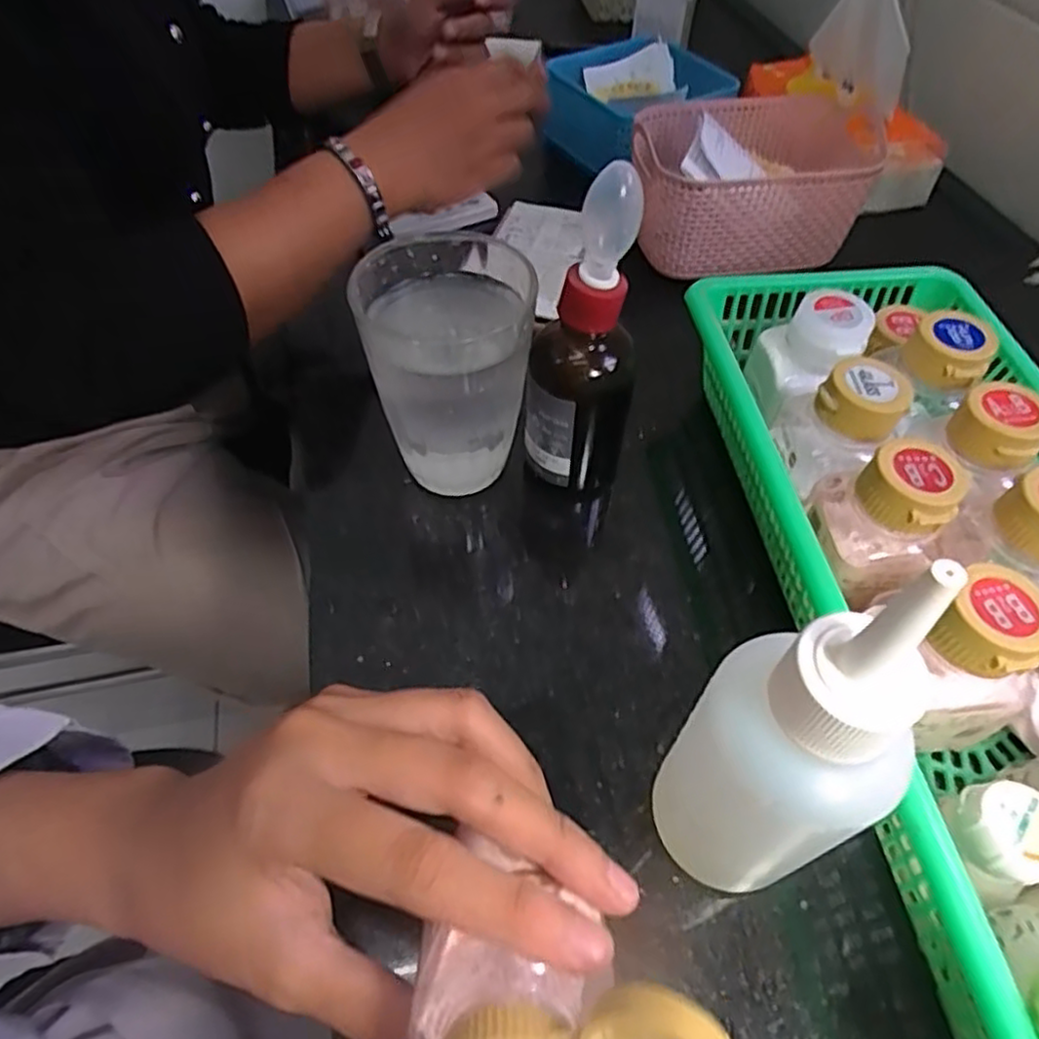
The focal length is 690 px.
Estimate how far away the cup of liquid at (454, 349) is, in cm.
28.4
